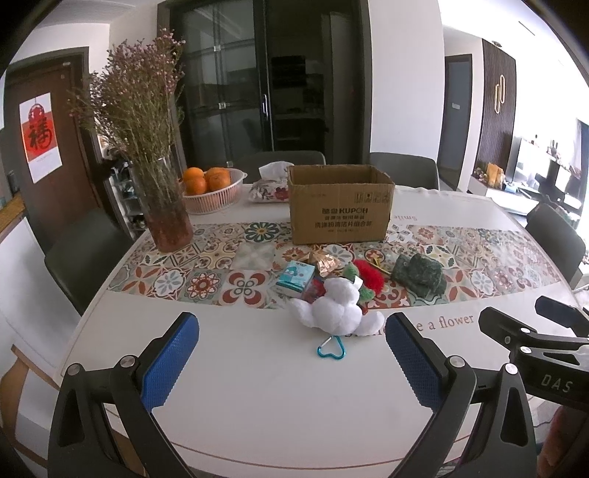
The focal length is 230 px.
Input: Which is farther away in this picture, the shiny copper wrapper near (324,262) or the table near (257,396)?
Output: It would be the shiny copper wrapper.
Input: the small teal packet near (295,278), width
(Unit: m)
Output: Close to 0.057 meters.
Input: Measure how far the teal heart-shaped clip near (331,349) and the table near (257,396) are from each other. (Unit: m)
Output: That's roughly 0.137 meters.
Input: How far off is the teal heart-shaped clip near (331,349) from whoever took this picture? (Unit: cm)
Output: Somewhere near 33.0 centimeters.
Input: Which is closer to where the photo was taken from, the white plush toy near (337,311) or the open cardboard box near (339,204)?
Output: Looks like the white plush toy.
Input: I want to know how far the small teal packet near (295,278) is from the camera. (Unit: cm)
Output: It's roughly 41.9 centimeters from the lens.
